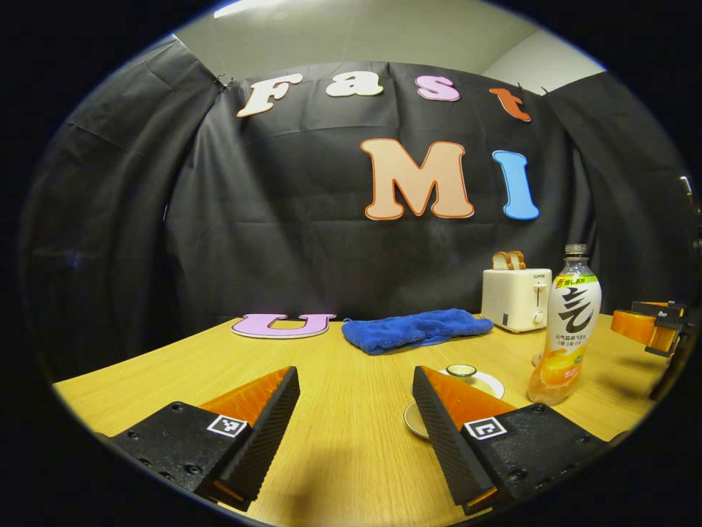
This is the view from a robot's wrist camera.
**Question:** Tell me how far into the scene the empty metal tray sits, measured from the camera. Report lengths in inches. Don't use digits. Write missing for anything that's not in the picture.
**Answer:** missing

**Question:** How far from the point at [312, 158] is the point at [374, 435], in inches? Don't use digits.
**Answer:** Thirty-two inches

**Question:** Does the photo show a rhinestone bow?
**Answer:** No

**Question:** Where in the image can you see the blue towel? Write missing for anything that's not in the picture.
**Answer:** [416, 329]

**Question:** How far off is the point at [448, 146] from whoever took this picture, in inches? Don't use digits.
**Answer:** Twenty-seven inches

**Question:** How far is the cream toaster from me, looking through this camera, in inches? Don't use digits. Write missing for anything that's not in the picture.
**Answer:** Sixteen inches

